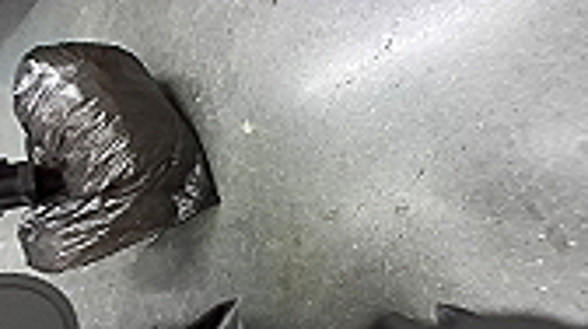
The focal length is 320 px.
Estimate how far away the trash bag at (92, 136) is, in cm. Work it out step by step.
Physical size: about 27.6 cm
Endpoints: (61, 42), (128, 245)
Size in pixels = sqrt((128 - 61)^2 + (245 - 42)^2) = 214 px
Distance = focal length * physical size / size in pixels = 320 * 27.6 / 214 = 41.3 cm
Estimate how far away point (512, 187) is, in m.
0.285
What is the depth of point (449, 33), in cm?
31.3
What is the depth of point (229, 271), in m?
0.476
